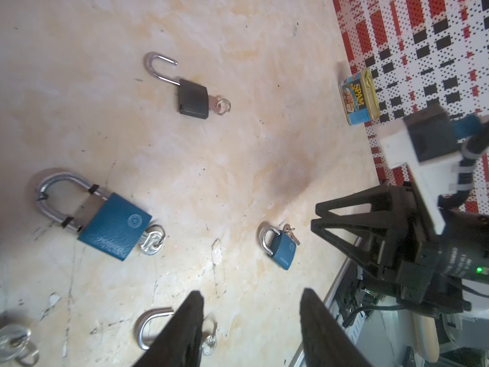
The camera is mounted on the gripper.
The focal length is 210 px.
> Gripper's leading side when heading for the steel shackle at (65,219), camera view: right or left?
left
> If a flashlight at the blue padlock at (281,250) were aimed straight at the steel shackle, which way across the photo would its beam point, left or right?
left
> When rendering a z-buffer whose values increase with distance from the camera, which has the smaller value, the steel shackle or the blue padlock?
the steel shackle
